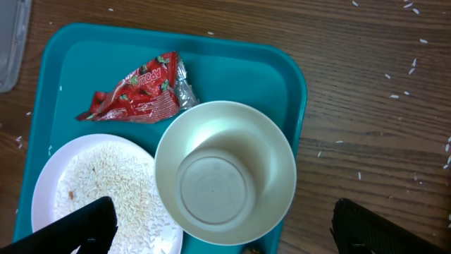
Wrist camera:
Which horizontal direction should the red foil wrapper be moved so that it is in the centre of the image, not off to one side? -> right
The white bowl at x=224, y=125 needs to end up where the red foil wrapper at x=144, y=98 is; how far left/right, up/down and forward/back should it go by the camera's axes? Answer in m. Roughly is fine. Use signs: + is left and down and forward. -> (+0.08, -0.03, +0.04)
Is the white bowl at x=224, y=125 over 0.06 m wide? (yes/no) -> yes
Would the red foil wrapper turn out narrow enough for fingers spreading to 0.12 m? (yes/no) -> yes
